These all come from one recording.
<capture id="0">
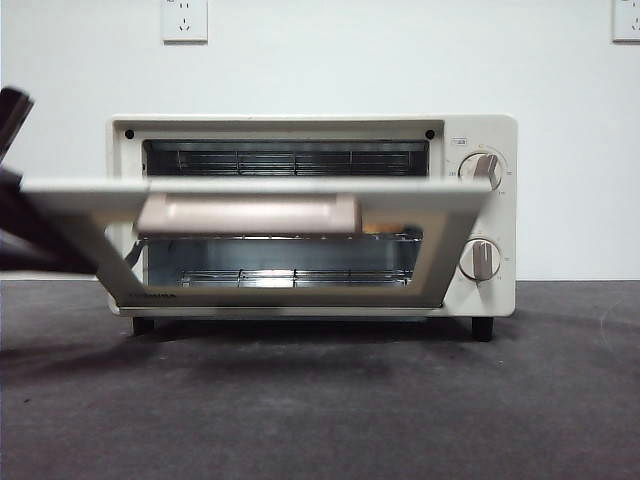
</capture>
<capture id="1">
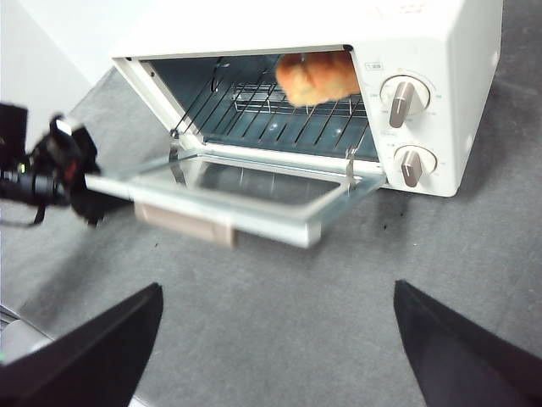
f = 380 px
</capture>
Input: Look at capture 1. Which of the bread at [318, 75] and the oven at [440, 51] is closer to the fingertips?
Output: the oven
